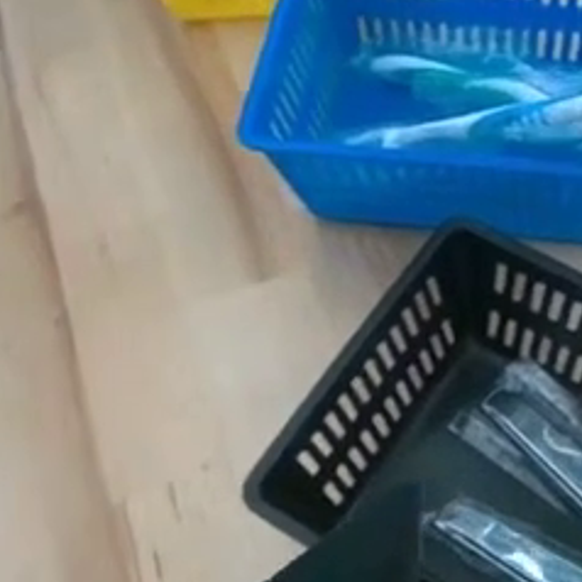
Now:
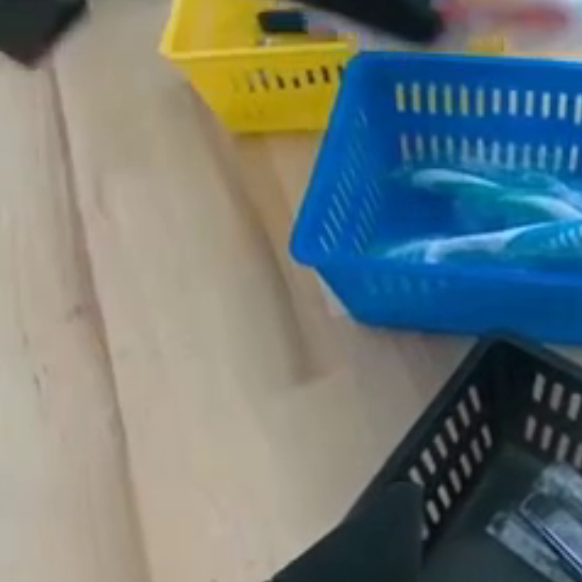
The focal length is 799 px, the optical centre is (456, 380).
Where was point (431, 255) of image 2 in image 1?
[389, 142]
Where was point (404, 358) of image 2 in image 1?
[363, 251]
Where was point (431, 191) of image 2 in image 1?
[391, 79]
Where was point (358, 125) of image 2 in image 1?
[310, 4]
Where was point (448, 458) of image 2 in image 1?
[407, 353]
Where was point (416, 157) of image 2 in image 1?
[375, 42]
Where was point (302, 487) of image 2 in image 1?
[258, 387]
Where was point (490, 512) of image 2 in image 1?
[452, 409]
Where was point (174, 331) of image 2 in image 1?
[122, 228]
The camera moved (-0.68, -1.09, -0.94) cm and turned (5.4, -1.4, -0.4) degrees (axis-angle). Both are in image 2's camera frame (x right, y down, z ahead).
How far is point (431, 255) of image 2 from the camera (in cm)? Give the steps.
Match in image 1: (389, 142)
Lens distortion: small
Without the rotation = (389, 142) rotated by (-5.4, 1.4, 0.4) degrees = (411, 222)
Parallax in y = 222 − 255 = -33 px
Pixels from centre = 222 − 380 = -158 px
Depth = (focal length × move down − pixels from centre × move ahead) / parallax = (799 × (-1.09) − (-158) × (-0.94)) / (-33) = (-870.91 − 148.52) / (-33) = -1019.43 / (-33) = 30.9 cm
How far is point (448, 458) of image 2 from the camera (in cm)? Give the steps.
Match in image 1: (407, 353)
Lens distortion: small
Without the rotation = (407, 353) rotated by (-5.4, 1.4, 0.4) degrees = (426, 428)
Parallax in y = 428 − 458 = -30 px
Pixels from centre = 428 − 380 = 48 px
Depth = (focal length × move down − pixels from centre × move ahead) / parallax = (799 × (-1.09) − 48 × (-0.94)) / (-30) = (-870.91 − (-45.12)) / (-30) = -825.79 / (-30) = 27.5 cm
